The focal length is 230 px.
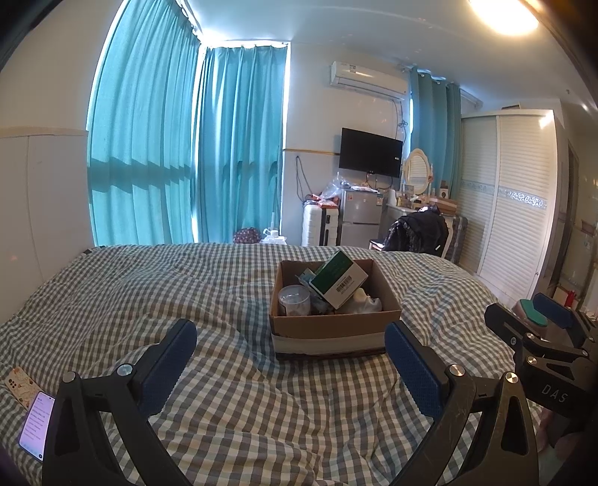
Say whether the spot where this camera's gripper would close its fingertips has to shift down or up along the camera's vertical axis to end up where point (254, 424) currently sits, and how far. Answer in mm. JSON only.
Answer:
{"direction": "down", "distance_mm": 165}

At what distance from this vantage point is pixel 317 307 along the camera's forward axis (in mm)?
448

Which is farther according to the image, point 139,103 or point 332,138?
point 332,138

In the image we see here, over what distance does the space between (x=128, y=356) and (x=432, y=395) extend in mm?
392

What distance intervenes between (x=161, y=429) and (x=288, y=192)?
2296mm

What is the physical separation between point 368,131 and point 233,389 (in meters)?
2.54

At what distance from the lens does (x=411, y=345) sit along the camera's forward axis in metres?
0.09

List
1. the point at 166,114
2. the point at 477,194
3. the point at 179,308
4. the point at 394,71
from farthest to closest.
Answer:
the point at 477,194, the point at 394,71, the point at 166,114, the point at 179,308

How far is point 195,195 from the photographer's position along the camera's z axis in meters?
2.18

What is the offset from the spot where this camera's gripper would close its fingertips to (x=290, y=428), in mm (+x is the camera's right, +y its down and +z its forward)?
(1, 188, 105)

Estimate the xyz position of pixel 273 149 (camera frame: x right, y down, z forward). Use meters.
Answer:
(-0.173, -1.110, 2.220)

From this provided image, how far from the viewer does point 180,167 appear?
174.1 centimetres

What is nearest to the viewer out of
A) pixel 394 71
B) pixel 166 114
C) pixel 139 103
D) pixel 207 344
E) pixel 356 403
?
pixel 356 403

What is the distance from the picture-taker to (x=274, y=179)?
233.2 centimetres

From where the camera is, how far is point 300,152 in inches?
84.85

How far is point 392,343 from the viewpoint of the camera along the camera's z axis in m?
0.10

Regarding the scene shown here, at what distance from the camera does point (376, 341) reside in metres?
0.36

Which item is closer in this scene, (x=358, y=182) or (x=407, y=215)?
(x=407, y=215)

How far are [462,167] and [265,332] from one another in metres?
3.16

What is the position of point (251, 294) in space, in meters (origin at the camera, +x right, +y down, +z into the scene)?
(-0.093, 0.092, 0.548)

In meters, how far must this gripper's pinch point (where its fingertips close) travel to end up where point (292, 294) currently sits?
0.31

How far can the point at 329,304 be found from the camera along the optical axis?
0.43 meters

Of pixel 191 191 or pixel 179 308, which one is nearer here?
pixel 179 308

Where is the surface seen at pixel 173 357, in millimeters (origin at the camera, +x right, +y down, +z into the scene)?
(-49, 43, 81)

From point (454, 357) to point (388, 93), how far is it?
263.2cm

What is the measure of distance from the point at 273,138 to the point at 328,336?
2.28 metres

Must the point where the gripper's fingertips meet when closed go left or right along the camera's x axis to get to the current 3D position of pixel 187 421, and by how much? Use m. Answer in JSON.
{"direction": "left", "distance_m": 0.106}
